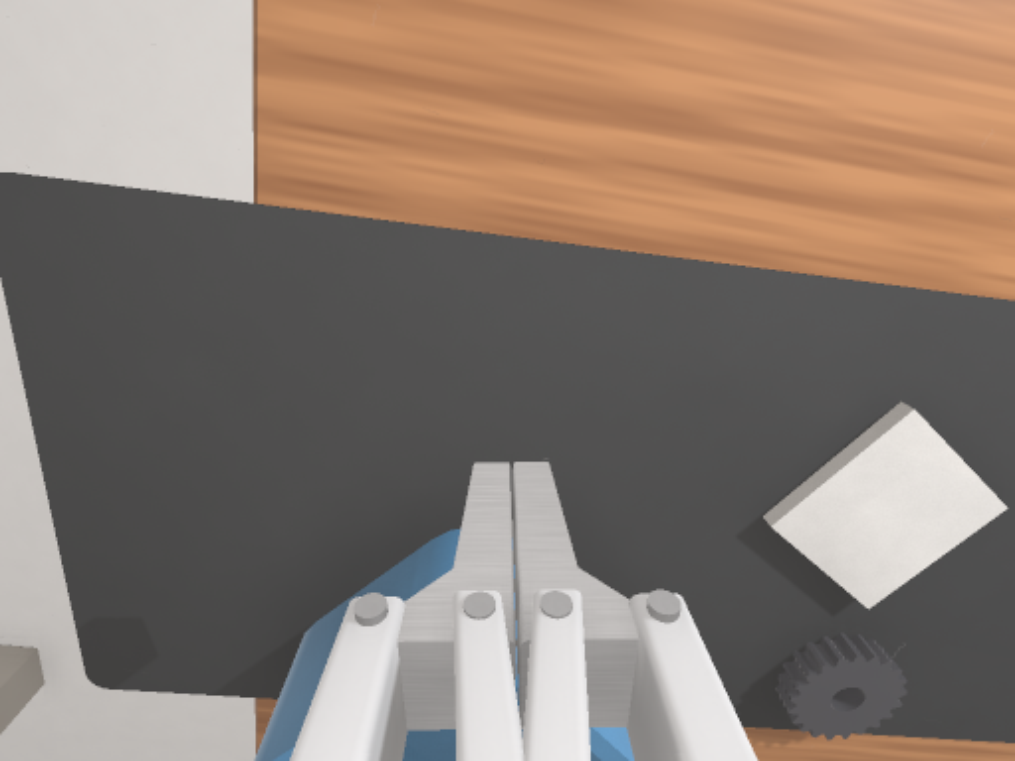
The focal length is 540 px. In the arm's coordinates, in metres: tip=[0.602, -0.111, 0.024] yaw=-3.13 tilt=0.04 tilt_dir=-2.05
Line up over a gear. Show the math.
Gear: pixel (835, 672)
Where the gripper would land: (503, 378)
Gap right in the picture ≈ 0.140 m
Gap up in the picture ≈ -0.130 m
Picture right, in the arm's axes = (cos(yaw), sin(yaw)) = (cos(-3.13), sin(-3.13)) = (-1.000, -0.012)
Picture up, in the arm's axes = (-sin(yaw), cos(yaw)) = (0.012, -1.000)
Move = gap right × picture right + gap up × picture up = 0.140 × (-1.000, -0.012) + (-0.130) × (0.012, -1.000) = (-0.142, 0.128) m
New position = tip + move = (0.602, -0.111) + (-0.142, 0.128) = (0.460, 0.017) m
Length of the move = √((-0.142)² + 0.128²) = 0.191 m
Lined up already (within 0.02 m)? 0.191 ≥ 0.02, so no
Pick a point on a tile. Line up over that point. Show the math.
Tile: pixel (885, 506)
Where the gripper would land: (503, 378)
Gap right in the picture ≈ 0.143 m
Gap up in the picture ≈ -0.051 m
Picture right, in the arm's axes = (cos(yaw), sin(yaw)) = (cos(-3.13), sin(-3.13)) = (-1.000, -0.012)
Picture up, in the arm's axes = (-sin(yaw), cos(yaw)) = (0.012, -1.000)
Move = gap right × picture right + gap up × picture up = 0.143 × (-1.000, -0.012) + (-0.051) × (0.012, -1.000) = (-0.144, 0.049) m
New position = tip + move = (0.602, -0.111) + (-0.144, 0.049) = (0.458, -0.062) m
Length of the move = √((-0.144)² + 0.049²) = 0.152 m
Lined up already (within 0.02 m)? 0.152 ≥ 0.02, so no
